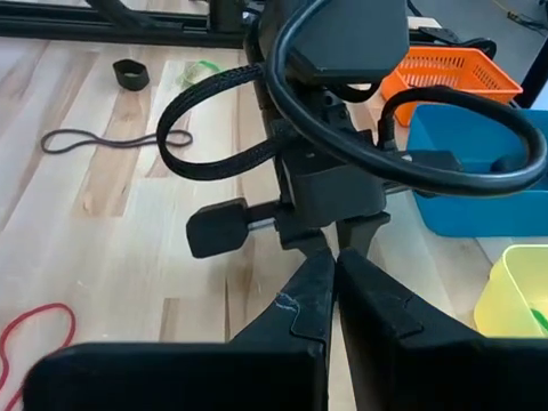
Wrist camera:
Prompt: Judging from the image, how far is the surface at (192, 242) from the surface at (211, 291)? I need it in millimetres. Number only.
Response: 54

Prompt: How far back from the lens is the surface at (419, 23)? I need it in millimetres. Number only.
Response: 678

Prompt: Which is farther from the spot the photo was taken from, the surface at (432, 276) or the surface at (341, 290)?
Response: surface at (432, 276)

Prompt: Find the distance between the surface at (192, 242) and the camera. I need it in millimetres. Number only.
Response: 246

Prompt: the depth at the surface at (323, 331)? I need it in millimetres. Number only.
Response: 61

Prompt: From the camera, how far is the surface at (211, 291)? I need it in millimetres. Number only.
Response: 281

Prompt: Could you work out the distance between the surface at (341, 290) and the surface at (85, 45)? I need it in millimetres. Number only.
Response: 576

